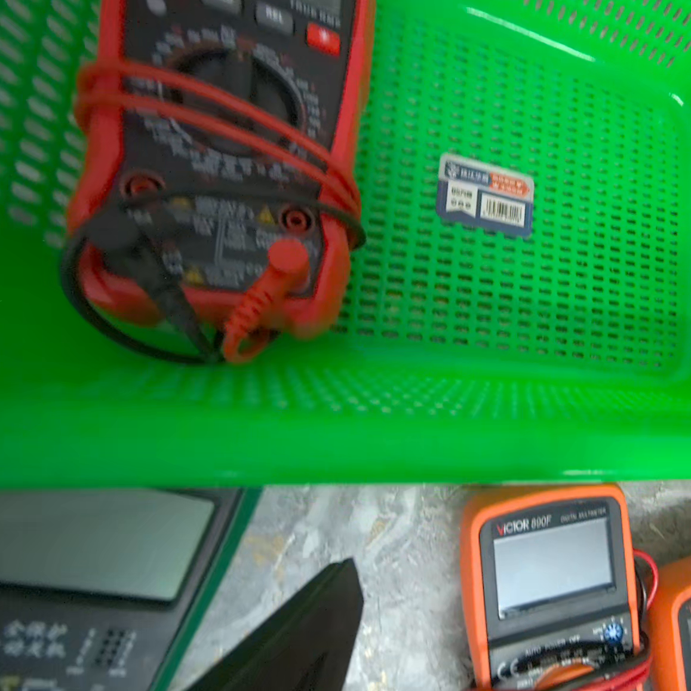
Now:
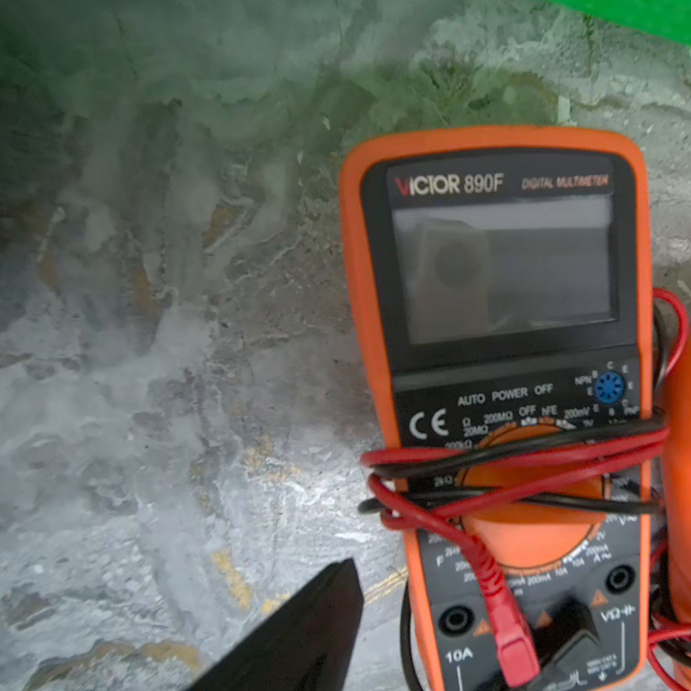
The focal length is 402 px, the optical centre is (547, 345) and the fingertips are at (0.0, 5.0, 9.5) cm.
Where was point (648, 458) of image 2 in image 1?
[640, 682]
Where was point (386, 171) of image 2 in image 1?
[492, 521]
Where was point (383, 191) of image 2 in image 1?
[489, 531]
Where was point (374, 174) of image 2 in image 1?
[486, 524]
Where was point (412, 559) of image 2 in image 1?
out of view
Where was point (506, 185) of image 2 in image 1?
[552, 521]
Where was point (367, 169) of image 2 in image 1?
[483, 522]
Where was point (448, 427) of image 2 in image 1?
[519, 670]
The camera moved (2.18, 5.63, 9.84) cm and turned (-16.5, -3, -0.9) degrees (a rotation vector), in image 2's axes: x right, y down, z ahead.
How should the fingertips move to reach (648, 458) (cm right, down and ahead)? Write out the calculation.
Same point in image 1: (640, 682)
Lens distortion: small, but non-square pixels can throw off triangulation
Depth ~ 11.5 cm
Right of the camera ~ 2.9 cm
Down from the camera ~ 3.0 cm
Offset = (right, down, depth) - fingertips = (2.9, 3.0, 11.5) - (0.0, 5.0, 9.5) = (2.9, -2.0, 2.0) cm
Would closing now pinch that exact spot? no
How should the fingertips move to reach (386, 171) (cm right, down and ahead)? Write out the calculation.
Same point in image 1: (492, 521)
Lens distortion: small, but non-square pixels can throw off triangulation
Depth ~ 9.4 cm
Right of the camera ~ -3.8 cm
Down from the camera ~ -3.9 cm
Offset = (right, down, depth) - fingertips = (-3.8, -3.9, 9.4) - (0.0, 5.0, 9.5) = (-3.8, -8.9, -0.1) cm
Would closing now pinch that exact spot? no
